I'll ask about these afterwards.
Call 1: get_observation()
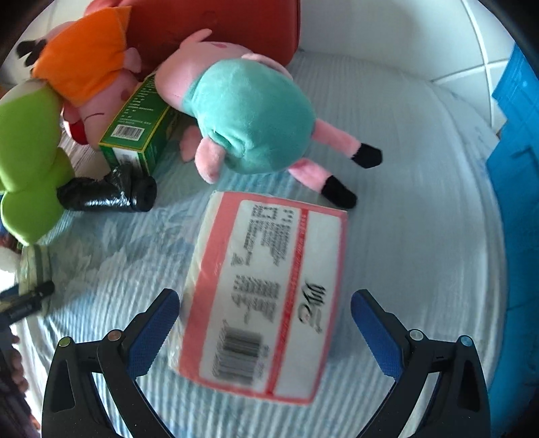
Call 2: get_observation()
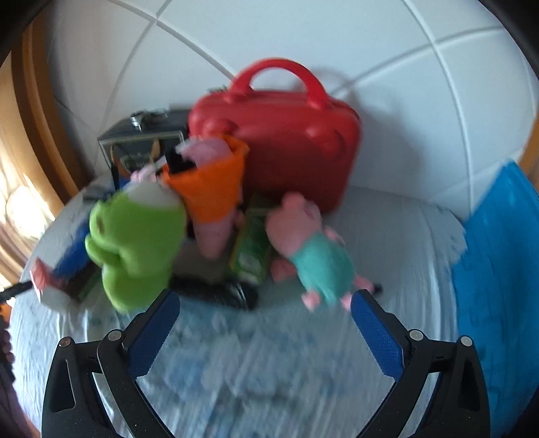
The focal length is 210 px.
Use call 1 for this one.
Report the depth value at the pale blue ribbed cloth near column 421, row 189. Roughly 164 millimetres
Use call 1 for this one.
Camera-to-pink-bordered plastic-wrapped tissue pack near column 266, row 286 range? Roughly 101 millimetres
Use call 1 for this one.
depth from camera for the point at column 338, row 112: Roughly 205 millimetres
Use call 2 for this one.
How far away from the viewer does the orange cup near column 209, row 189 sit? Roughly 248 millimetres
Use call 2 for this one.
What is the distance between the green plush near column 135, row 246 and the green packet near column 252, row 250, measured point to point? Roughly 171 millimetres
